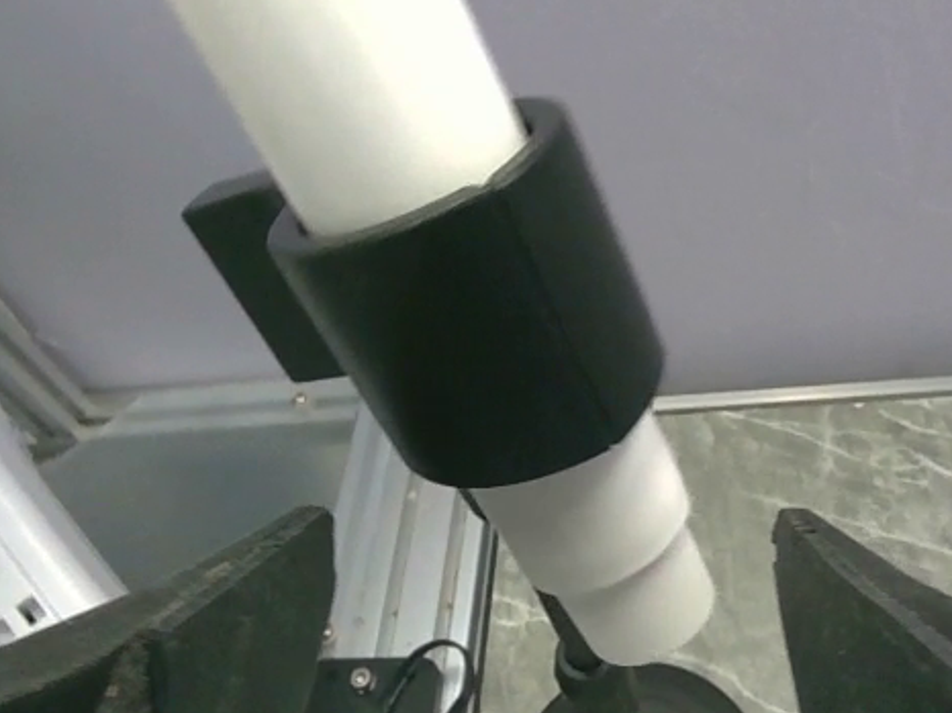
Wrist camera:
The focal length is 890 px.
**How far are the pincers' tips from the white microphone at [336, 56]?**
3.2 inches

